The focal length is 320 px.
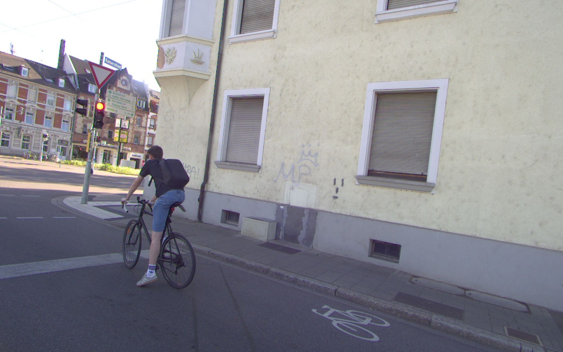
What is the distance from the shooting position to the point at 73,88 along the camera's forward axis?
5477 cm

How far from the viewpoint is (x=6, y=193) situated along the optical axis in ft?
33.4

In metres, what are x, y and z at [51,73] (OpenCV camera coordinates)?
(-38.59, -16.58, 54.29)

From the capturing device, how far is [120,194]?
14117 mm

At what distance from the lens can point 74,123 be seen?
54.6 meters

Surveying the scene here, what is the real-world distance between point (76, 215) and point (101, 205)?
6.02 ft

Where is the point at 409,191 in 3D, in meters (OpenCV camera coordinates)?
(2.51, 0.29, 6.29)

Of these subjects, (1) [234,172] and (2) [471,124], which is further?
(1) [234,172]

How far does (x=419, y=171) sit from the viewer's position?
252 inches

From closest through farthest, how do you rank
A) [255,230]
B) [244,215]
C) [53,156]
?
[255,230], [244,215], [53,156]

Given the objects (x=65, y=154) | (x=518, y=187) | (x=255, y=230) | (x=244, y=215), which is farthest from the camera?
(x=65, y=154)

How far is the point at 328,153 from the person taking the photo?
23.8 ft

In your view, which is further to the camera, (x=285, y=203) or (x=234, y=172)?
(x=234, y=172)

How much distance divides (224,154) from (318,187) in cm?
301

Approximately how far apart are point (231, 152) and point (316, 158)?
8.72 feet

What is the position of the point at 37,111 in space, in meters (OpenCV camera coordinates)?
(-37.83, -9.58, 49.99)

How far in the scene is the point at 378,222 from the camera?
6470 mm

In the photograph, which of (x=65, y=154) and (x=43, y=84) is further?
(x=65, y=154)

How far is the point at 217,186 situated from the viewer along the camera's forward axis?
29.1ft

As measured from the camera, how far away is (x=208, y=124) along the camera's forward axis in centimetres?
920

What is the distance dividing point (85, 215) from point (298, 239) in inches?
226

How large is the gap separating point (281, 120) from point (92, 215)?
18.3 ft

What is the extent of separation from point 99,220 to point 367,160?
665 centimetres
